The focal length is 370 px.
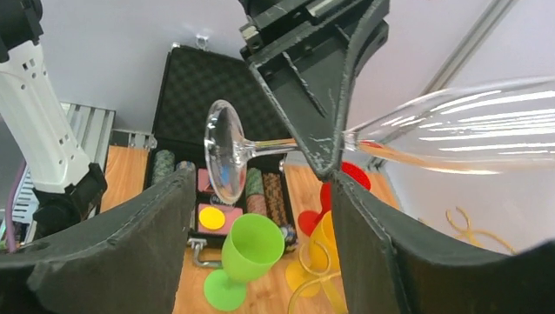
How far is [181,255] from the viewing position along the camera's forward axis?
133 millimetres

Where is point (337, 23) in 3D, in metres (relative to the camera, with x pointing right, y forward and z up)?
(0.038, 0.232, 0.085)

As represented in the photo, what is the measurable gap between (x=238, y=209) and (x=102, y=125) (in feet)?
1.131

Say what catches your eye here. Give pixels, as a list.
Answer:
- glass (469, 128)

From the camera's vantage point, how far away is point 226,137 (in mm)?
245

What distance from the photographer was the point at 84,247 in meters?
0.076

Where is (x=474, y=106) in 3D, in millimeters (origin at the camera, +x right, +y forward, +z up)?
(112, 209, 29)

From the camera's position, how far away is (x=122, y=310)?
0.086m

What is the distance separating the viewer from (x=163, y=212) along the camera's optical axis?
0.369 ft

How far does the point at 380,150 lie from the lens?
0.748 ft

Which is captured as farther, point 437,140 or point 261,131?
point 261,131

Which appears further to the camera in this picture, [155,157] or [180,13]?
[155,157]

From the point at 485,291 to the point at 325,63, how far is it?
0.205m

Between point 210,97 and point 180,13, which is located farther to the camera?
point 210,97

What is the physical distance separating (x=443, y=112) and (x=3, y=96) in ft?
1.479

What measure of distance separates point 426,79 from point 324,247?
21.40 inches

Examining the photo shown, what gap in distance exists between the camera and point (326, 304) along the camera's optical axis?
706 millimetres

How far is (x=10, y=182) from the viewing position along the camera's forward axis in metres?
0.636
